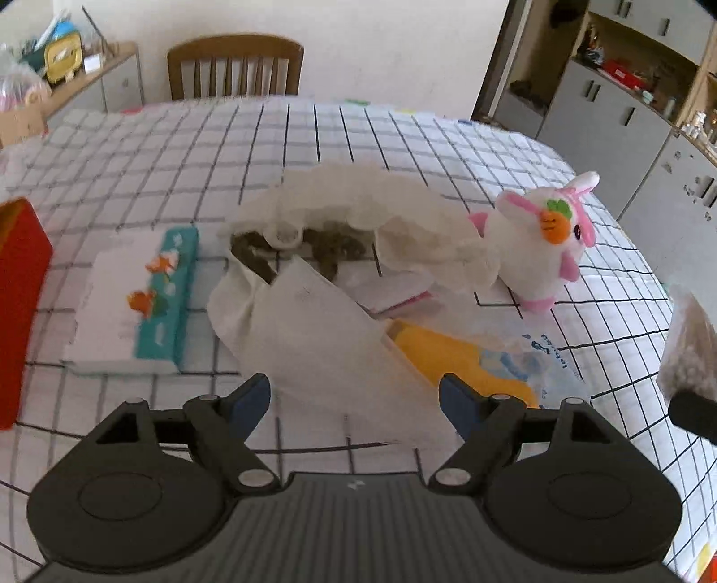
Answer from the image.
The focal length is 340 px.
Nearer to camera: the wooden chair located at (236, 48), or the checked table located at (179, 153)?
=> checked table
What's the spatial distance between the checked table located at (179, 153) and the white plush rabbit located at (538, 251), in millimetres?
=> 377
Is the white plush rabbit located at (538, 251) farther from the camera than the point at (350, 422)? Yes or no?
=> yes
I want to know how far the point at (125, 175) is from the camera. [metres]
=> 0.291
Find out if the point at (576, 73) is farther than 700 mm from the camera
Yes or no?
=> yes
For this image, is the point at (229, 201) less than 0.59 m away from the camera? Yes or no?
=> yes
